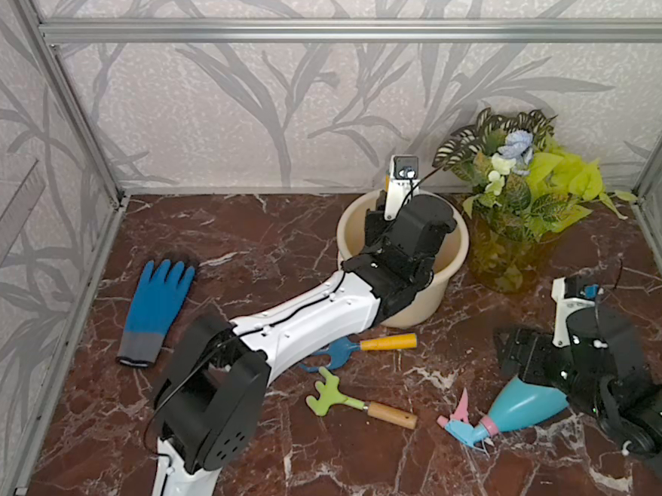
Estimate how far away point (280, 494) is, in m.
0.832
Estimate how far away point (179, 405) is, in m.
0.531
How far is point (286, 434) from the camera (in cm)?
89.0
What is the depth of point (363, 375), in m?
0.953
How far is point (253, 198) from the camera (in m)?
1.226
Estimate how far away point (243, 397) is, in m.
0.493
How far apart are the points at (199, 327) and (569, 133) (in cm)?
93.0
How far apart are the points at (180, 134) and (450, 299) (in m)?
0.649
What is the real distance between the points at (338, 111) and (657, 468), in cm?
82.2
